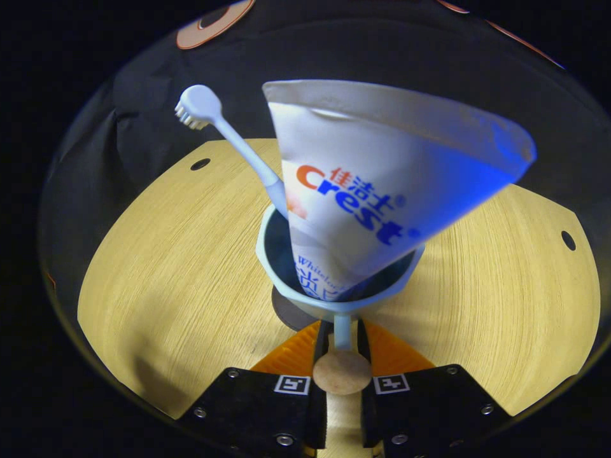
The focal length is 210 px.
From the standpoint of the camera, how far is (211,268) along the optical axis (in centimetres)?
23.7

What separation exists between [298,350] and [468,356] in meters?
0.177

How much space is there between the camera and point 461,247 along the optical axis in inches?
7.78

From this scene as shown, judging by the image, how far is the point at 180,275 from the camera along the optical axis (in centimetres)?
23.6

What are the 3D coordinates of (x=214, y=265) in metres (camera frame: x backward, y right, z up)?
(-0.239, -0.118, -0.051)

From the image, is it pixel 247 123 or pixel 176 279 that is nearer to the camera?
pixel 176 279

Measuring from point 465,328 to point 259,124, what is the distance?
0.652 meters

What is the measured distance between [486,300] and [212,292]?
1.042 ft

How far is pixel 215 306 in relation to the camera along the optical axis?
20.2cm

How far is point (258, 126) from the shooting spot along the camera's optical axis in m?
0.507

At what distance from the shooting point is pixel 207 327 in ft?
0.604

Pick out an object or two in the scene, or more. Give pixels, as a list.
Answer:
- coaster (289, 312)

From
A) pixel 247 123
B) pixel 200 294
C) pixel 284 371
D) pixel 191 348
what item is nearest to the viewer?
pixel 284 371

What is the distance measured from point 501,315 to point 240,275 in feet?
1.029

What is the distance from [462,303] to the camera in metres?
0.155

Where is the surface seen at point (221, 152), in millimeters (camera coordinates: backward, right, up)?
(-475, -231, 227)

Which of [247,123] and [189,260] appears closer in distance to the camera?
[189,260]

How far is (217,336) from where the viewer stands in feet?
0.581
